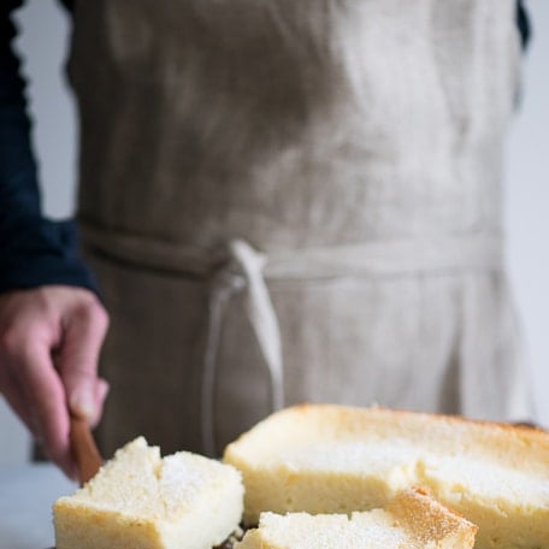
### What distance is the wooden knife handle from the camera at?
The photo places the wooden knife handle at a depth of 4.0 ft.

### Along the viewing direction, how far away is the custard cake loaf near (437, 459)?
Along the camera's viewing axis, the custard cake loaf near (437, 459) is 3.8 ft out.

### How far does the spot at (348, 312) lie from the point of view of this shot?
The spot at (348, 312) has a depth from the camera of 4.8 ft.

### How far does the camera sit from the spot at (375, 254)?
The z-distance from the camera to the spot at (375, 254) is 4.8 ft.

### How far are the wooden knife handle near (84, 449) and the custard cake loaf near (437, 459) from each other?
In the real scene, the wooden knife handle near (84, 449) and the custard cake loaf near (437, 459) are separated by 0.7 ft, point to point.

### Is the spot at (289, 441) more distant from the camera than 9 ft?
No

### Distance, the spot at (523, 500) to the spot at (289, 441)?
The actual distance between the spot at (523, 500) and the spot at (289, 441) is close to 0.6 ft.

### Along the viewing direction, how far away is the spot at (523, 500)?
The camera depth at the spot at (523, 500) is 3.6 ft.

